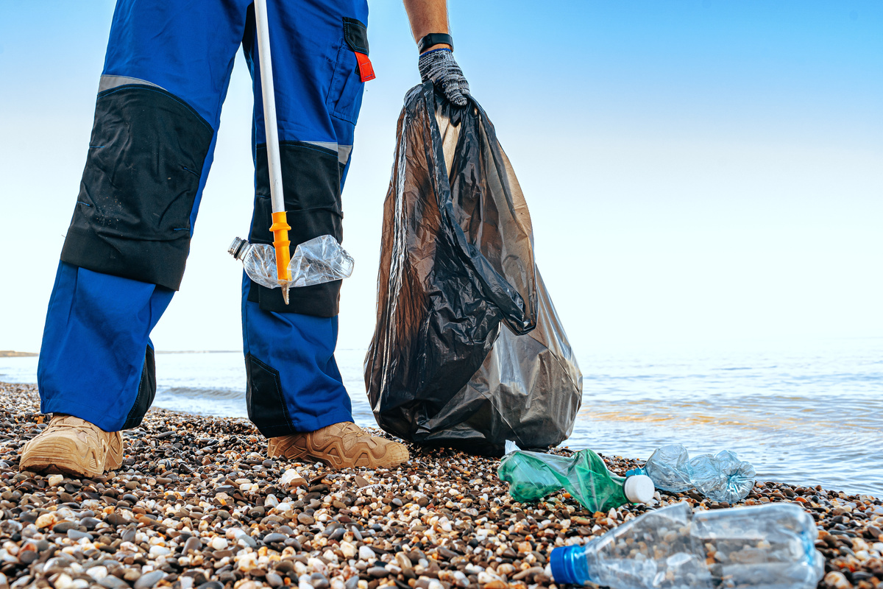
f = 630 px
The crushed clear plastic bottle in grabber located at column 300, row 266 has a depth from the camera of 1147 mm.
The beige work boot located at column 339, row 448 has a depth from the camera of 1152 mm.
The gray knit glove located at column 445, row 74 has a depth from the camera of 1268 mm.
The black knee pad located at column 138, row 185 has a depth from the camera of 1007 mm.
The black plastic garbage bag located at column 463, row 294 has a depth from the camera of 1202 mm.
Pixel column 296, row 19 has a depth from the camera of 1183 mm.
